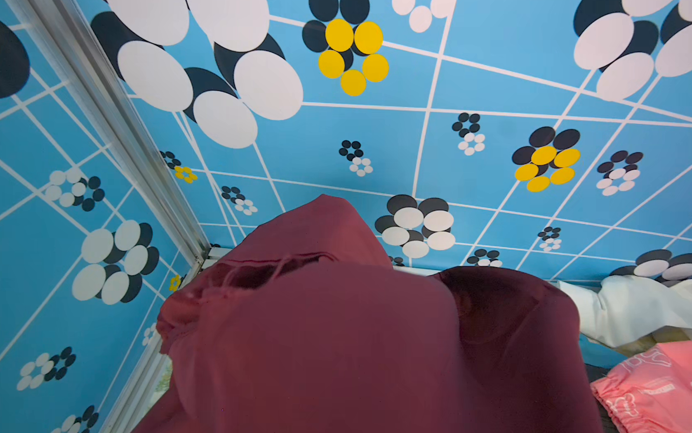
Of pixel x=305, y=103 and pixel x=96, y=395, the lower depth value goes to pixel x=305, y=103.
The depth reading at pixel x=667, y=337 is 0.434 m.
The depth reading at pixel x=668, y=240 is 0.483 m.
